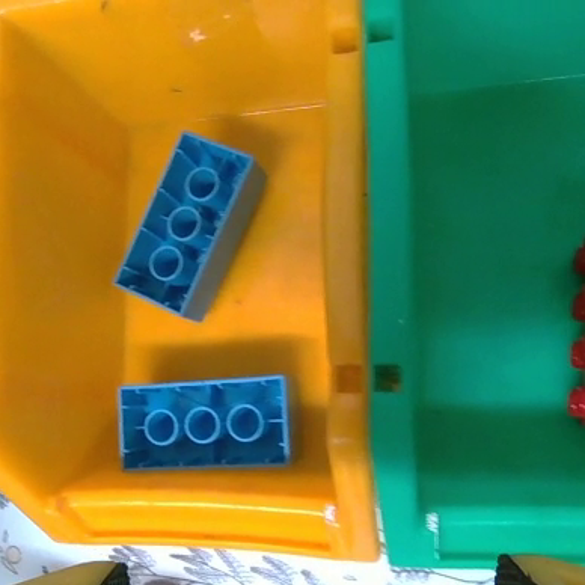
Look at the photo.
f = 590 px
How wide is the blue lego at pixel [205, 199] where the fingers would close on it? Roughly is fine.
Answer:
Approximately 4 cm.
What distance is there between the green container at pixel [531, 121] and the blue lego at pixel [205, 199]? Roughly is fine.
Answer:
Approximately 12 cm.
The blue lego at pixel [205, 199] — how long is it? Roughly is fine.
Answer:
Approximately 6 cm.
